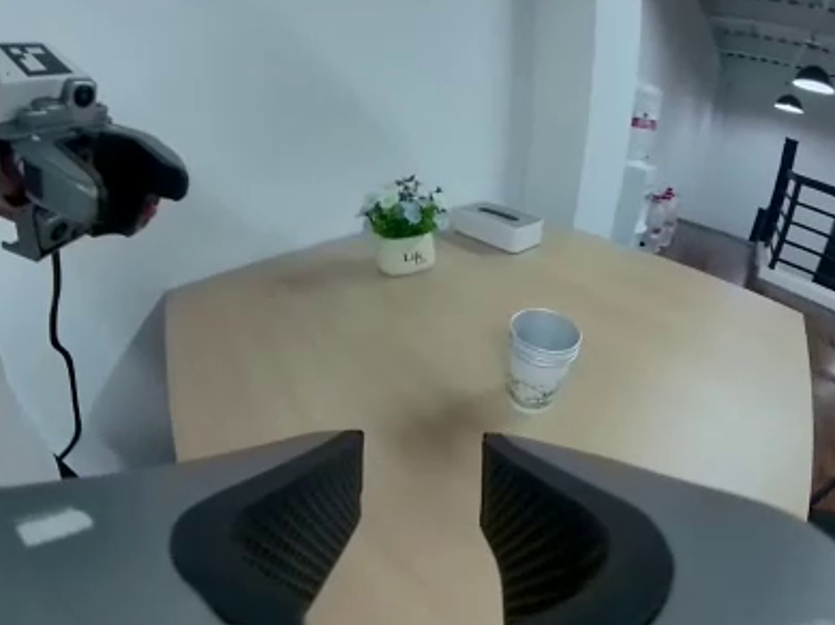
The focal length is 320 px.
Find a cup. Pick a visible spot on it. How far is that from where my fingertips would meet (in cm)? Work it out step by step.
Where the fingertips would meet: pixel (400, 431), depth ≈ 10.7 cm
Cup: pixel (544, 358), depth ≈ 31.1 cm
Forward = object depth - fingertip depth = 31.1 - 10.7 = 20.4 cm
Right of the fingertips ≈ 13.3 cm
Down from the fingertips ≈ 2.7 cm
Straight-line distance = sqrt(forward^2 + right^2 + down^2) = sqrt(20.4^2 + 13.3^2 + 2.7^2) = 24.5 cm
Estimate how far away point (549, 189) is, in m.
1.23
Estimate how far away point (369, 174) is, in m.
0.87
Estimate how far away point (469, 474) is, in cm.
29.5
